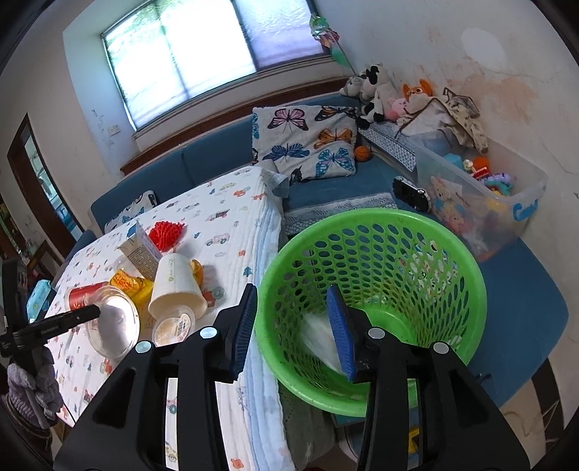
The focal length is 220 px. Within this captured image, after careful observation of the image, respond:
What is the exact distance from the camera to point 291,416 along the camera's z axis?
0.16 meters

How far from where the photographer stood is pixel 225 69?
153.7 cm

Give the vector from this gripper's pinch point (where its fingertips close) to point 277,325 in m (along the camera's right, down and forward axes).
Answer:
(-0.018, 0.071, 0.117)

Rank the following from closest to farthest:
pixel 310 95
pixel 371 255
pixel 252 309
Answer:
pixel 252 309 < pixel 371 255 < pixel 310 95

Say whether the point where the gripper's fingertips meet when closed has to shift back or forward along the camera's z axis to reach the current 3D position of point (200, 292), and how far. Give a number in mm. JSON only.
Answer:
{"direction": "forward", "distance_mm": 123}

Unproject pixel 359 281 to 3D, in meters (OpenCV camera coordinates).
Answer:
(0.125, 0.088, 0.392)

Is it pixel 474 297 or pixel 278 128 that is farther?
pixel 278 128

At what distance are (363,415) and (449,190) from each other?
0.61m

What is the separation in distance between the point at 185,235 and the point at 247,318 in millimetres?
404

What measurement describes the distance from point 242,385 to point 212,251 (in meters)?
0.24

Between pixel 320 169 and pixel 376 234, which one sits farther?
pixel 320 169

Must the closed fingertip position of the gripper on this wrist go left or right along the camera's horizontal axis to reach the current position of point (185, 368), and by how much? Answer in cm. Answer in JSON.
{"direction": "left", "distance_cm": 3.4}

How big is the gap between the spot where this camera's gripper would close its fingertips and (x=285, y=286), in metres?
0.17

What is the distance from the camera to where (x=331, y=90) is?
1.33 m

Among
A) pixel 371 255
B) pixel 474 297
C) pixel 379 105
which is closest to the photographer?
pixel 474 297

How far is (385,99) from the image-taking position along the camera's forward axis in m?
0.91

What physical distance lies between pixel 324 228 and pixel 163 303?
23.7 cm

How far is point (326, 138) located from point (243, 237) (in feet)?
3.04

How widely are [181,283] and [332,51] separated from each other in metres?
1.70

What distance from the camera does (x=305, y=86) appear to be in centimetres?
131.7

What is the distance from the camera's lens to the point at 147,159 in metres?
1.46

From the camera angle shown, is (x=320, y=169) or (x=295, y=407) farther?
(x=320, y=169)

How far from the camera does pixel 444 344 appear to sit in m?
0.06

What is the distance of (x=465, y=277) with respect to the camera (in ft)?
0.66

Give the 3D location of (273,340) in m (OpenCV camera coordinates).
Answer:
(-0.019, 0.113, 0.218)

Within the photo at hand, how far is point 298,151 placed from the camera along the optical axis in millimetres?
1109

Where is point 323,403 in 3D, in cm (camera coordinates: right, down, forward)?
(2.7, 14.7, 15.0)
